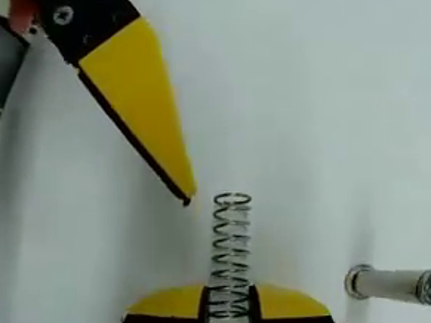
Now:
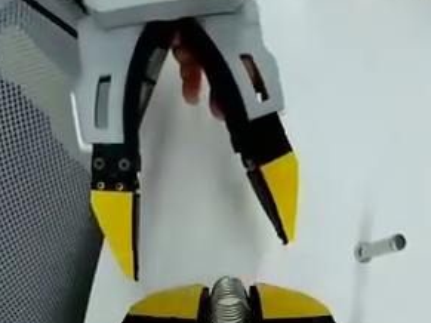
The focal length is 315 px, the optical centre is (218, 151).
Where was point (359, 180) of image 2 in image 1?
[342, 143]
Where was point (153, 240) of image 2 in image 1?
[13, 264]
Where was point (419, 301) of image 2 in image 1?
out of view
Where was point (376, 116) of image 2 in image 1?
[361, 42]
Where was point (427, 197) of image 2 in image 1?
out of view
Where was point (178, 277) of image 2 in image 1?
[49, 322]
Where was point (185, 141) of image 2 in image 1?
[57, 108]
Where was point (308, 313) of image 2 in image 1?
on the gripper
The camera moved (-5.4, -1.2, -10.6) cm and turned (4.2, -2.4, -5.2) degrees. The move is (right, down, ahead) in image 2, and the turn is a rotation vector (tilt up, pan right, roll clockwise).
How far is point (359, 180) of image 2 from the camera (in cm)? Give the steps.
Match in image 1: (342, 143)
Lens distortion: too large to triangulate
Depth by eye ≈ 25.2 cm
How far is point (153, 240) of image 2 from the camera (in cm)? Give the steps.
Match in image 1: (13, 264)
Lens distortion: too large to triangulate
Depth by eye ≈ 23.5 cm
